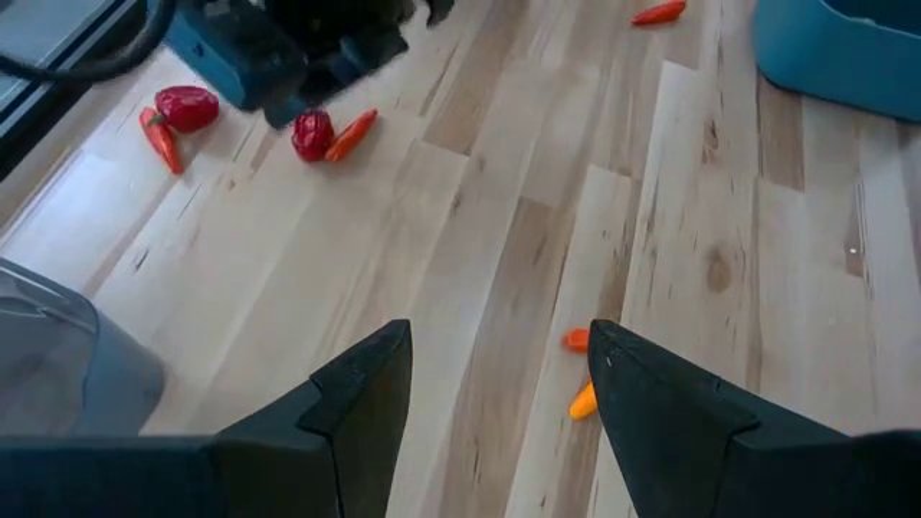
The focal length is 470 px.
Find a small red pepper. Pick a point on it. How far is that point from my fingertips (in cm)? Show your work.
Where the fingertips would meet: at (506, 345), depth ~ 11.0 cm
Small red pepper: at (314, 134), depth ~ 31.7 cm
Ahead = object depth - fingertip depth = 31.7 - 11.0 = 20.7 cm
Right of the fingertips ~ -11.2 cm
Down from the fingertips ~ -10.7 cm
Straight-line distance = sqrt(ahead**2 + right**2 + down**2) = sqrt(20.7**2 + (-11.2)**2 + (-10.7)**2) = 25.9 cm
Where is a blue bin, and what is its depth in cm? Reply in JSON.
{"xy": [836, 45], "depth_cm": 36.9}
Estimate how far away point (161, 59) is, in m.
0.351
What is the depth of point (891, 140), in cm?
41.3
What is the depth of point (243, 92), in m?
0.184
